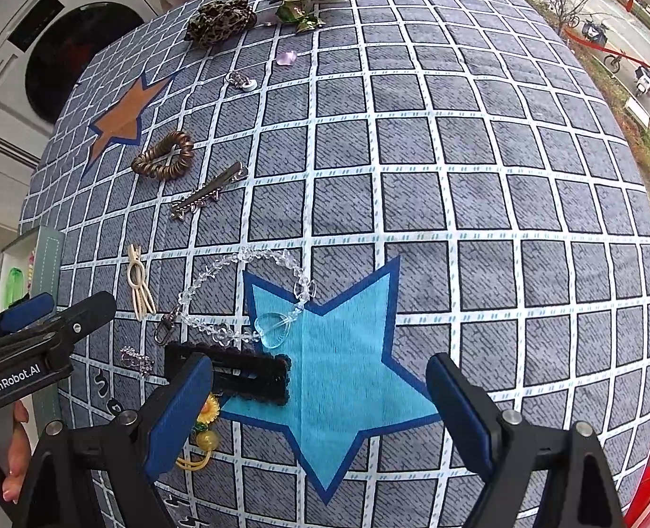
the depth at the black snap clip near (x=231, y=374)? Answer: About 148 mm.
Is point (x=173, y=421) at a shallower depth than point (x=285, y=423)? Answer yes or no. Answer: Yes.
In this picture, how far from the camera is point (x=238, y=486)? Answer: About 135 mm.
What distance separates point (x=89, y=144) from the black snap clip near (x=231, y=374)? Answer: About 335 mm.
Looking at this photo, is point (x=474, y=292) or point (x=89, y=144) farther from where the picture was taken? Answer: Point (x=89, y=144).
